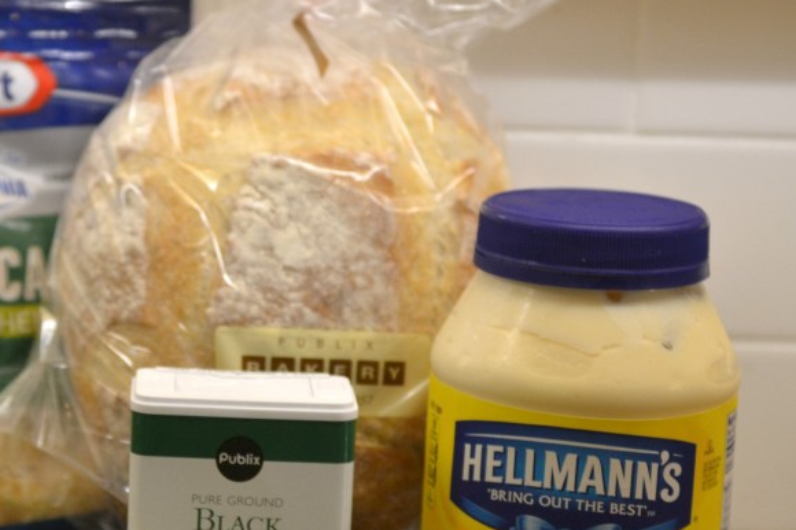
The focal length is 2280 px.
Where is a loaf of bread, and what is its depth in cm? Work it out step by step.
Pixel: (276, 238)
Edges: (91, 435), (437, 73)
Span in pixels = √((437 - 91)² + (435 - 73)²) = 501 px
True span ≈ 17.0 cm
Distance = focal length × true span / span in pixels = 2280 × 17.0 / 501 = 77.4 cm
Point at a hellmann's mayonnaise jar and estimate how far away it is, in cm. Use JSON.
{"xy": [579, 456], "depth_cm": 70.2}
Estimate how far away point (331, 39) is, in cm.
80.9
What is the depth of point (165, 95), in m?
0.804
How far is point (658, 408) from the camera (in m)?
0.696
